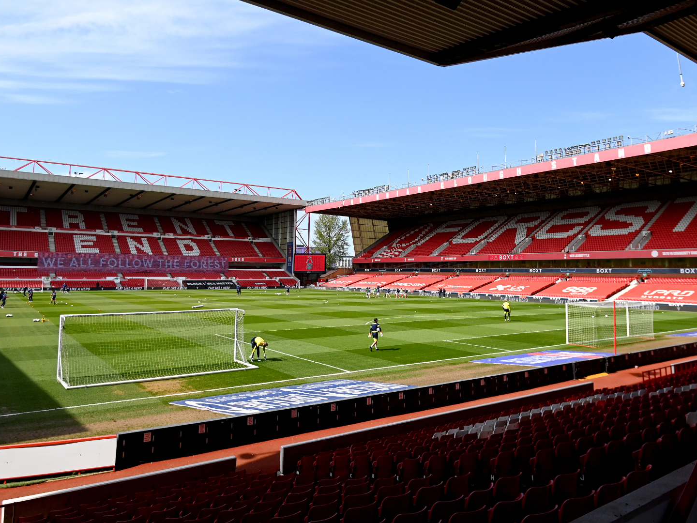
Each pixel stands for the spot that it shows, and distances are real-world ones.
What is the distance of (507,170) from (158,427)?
42606mm

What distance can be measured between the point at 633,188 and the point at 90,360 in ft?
176

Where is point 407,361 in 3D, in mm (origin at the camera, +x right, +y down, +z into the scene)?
(2325, 3863, 18491)

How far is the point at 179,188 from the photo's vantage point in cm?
6669

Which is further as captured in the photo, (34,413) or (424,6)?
(34,413)

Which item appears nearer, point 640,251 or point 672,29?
point 672,29

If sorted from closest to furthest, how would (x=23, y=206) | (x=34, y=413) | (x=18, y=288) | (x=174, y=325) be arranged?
1. (x=34, y=413)
2. (x=174, y=325)
3. (x=18, y=288)
4. (x=23, y=206)

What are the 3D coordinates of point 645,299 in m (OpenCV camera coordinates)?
(26.20, 3.31, 40.47)

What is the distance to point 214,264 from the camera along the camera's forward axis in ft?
249

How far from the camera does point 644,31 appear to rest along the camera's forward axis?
8.44 metres

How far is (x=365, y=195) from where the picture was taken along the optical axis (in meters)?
63.9

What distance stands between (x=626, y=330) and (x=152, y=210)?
71219mm

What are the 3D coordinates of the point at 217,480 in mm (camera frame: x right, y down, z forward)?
(-1787, 3025, 6879)

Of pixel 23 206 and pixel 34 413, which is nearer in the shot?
pixel 34 413

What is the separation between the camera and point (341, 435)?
870 centimetres

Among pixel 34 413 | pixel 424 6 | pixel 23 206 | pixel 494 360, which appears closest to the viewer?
pixel 424 6

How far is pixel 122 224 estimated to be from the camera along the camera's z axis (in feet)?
248

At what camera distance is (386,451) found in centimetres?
709

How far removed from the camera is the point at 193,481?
23.9 feet

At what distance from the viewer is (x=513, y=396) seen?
1312 cm

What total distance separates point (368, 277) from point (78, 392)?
63.3 m

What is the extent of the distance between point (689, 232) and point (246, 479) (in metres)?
49.2

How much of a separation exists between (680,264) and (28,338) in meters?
51.0
